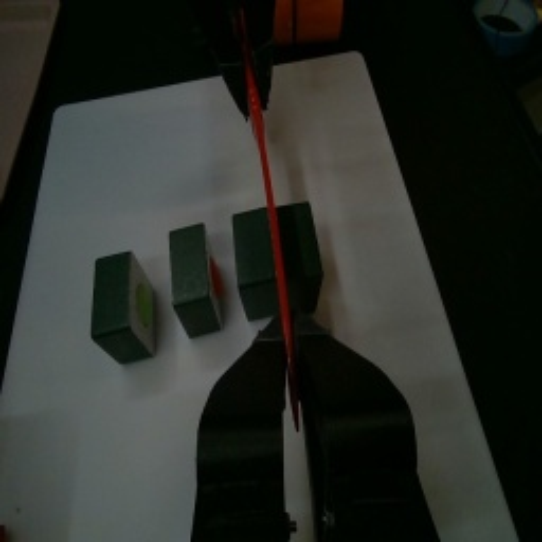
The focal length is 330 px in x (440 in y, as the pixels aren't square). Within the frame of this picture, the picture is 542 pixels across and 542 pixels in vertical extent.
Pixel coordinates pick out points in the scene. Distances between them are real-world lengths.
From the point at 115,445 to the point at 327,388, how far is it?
0.415 ft

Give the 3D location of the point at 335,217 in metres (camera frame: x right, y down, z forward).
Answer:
(0.039, -0.027, 0.199)

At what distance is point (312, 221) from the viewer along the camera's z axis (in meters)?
0.16

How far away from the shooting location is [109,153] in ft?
0.75

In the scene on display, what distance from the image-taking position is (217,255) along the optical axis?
0.639 feet

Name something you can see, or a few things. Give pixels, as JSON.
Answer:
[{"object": "large block", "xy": [282, 259]}, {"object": "knife", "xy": [265, 155]}]

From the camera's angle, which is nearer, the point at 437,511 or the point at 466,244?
the point at 437,511

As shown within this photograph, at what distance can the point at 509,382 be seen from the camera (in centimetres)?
15.9

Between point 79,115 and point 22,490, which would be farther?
point 79,115

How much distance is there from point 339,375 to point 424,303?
0.11 meters

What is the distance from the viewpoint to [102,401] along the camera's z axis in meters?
0.17

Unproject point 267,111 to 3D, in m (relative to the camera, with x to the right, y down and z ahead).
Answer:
(-0.003, -0.089, 0.233)

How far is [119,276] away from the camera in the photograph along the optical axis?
0.520ft

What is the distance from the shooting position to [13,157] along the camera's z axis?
0.23 m

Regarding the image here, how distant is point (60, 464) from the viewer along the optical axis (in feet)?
0.52

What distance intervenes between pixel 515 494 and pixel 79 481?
200 millimetres

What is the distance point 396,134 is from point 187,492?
8.03 inches

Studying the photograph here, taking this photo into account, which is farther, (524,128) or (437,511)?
(524,128)
